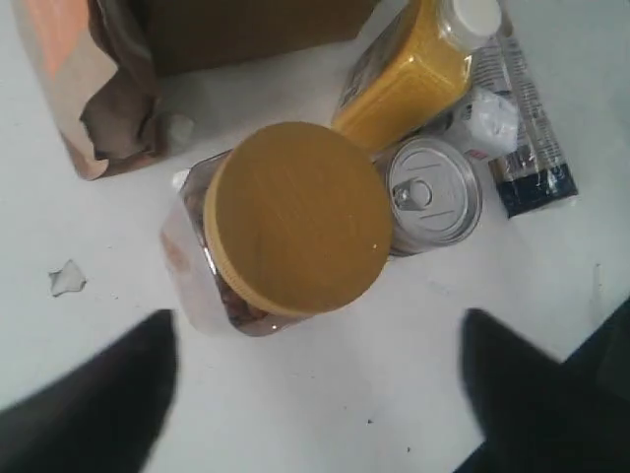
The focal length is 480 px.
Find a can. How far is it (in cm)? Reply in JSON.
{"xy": [431, 182], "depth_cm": 31.9}
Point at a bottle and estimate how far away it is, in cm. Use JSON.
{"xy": [411, 74], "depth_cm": 33.0}
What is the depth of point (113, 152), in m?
0.32
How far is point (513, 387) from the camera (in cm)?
9.0
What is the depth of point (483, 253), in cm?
46.3
